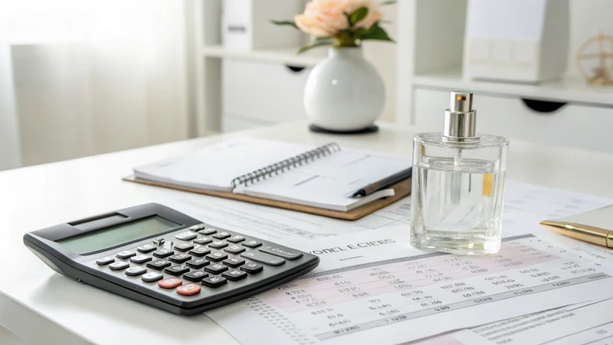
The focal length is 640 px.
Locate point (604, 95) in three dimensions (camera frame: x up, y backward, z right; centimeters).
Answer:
(17, -139, 65)

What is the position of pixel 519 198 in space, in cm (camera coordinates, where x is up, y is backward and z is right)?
(-3, -78, 26)

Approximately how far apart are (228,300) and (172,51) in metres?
1.99

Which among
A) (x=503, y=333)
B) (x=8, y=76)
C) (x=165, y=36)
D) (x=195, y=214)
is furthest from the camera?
(x=165, y=36)

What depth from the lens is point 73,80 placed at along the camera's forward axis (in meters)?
2.05

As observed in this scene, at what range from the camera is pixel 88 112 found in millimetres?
2107

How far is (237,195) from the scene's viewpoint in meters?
0.80

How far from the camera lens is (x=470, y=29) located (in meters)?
1.60

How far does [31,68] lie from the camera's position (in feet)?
6.35

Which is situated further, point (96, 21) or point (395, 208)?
point (96, 21)

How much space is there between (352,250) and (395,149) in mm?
512

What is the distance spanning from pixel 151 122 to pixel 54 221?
166cm

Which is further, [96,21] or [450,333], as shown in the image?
[96,21]

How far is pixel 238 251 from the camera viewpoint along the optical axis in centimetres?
54

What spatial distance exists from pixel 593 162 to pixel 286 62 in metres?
1.18

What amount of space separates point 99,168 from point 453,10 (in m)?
1.25

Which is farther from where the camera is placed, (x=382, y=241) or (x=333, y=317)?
(x=382, y=241)

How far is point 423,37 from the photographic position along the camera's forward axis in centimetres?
173

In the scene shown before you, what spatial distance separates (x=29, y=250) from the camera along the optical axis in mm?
586

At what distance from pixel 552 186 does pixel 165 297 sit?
0.59 metres

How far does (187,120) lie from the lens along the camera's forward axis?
7.93 ft

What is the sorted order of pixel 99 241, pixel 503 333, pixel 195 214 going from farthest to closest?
pixel 195 214
pixel 99 241
pixel 503 333

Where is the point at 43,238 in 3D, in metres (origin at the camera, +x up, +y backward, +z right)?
(-0.06, -0.55, -0.23)
